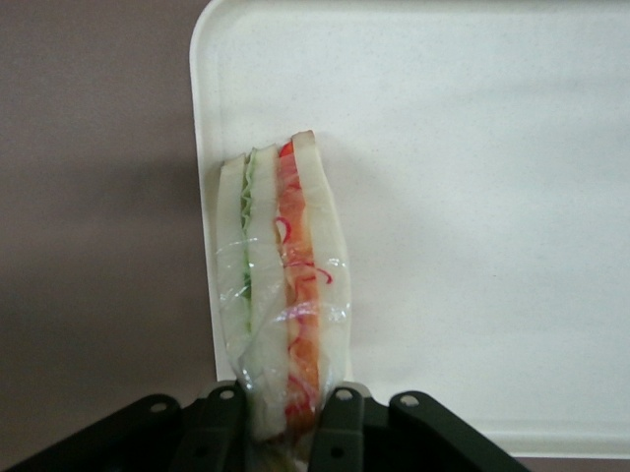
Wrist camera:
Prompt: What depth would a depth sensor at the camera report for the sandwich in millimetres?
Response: 140 millimetres

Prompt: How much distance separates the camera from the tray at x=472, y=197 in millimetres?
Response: 207 millimetres

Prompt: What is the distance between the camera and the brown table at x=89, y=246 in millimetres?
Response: 220 millimetres

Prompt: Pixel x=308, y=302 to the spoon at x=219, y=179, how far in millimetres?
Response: Spoon not found

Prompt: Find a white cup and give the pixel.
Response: Not in this picture

